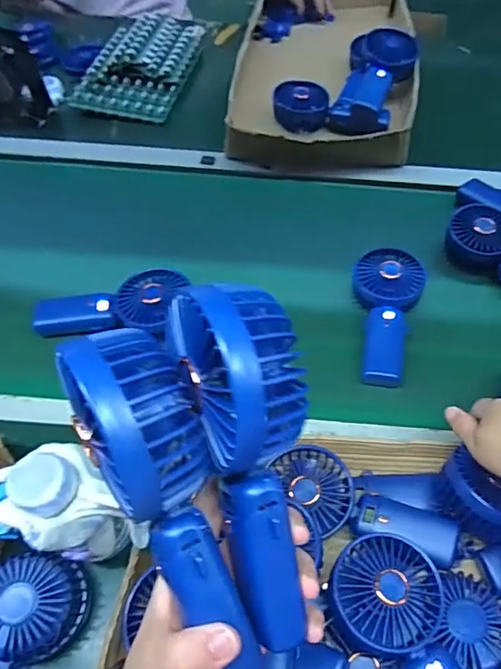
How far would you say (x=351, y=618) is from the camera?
1.132 ft

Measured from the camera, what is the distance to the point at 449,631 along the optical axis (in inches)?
14.42

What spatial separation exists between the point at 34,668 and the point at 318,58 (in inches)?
41.87

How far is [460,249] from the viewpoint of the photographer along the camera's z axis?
66.6 cm

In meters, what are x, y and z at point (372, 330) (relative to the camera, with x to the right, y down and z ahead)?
(0.142, -0.002, 0.577)

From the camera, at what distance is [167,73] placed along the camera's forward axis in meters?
0.911

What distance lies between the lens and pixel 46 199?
38.54 inches

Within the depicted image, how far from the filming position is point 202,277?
0.983 m

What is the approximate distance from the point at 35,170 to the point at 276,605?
0.901 metres

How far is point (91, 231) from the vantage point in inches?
39.34

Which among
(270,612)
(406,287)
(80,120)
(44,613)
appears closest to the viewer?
(270,612)

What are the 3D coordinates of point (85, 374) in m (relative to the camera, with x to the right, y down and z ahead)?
(-0.065, 0.018, 0.216)

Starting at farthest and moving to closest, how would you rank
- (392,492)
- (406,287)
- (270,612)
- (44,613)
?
(406,287)
(392,492)
(44,613)
(270,612)

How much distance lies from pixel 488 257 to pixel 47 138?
72.8 centimetres

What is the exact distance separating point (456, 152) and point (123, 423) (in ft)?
3.222

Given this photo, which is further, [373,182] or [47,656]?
[373,182]

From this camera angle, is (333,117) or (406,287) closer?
(406,287)

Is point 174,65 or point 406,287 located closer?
point 406,287

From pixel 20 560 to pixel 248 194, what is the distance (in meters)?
0.652

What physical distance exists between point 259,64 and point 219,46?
0.253 feet

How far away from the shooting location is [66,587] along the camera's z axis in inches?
17.02

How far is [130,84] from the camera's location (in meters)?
0.903

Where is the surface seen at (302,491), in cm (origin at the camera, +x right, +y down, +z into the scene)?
(4.8, 14.1, 44.2)
